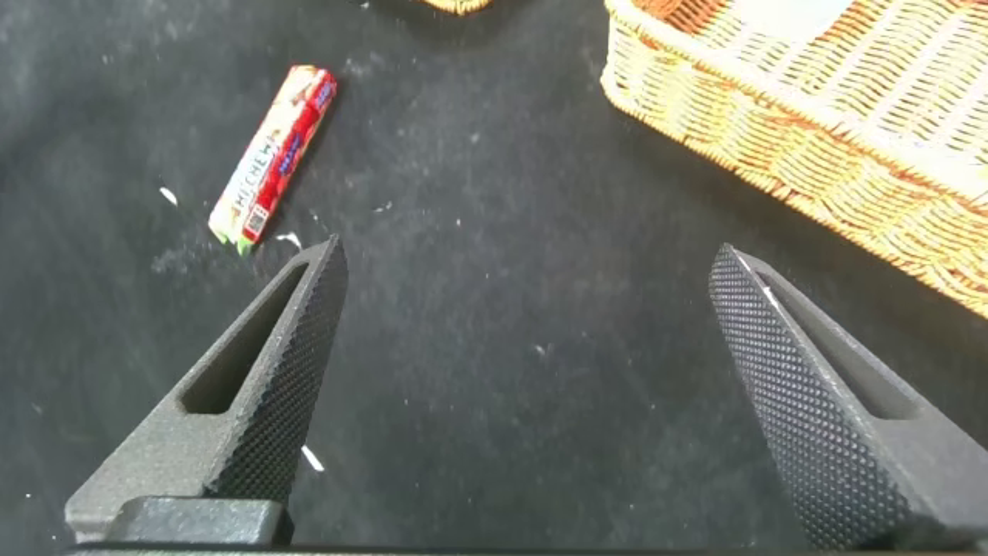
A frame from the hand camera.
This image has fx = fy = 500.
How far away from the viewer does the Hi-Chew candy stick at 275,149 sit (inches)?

12.6 in.

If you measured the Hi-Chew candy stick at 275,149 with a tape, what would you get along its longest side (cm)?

My estimate is 13.1 cm.

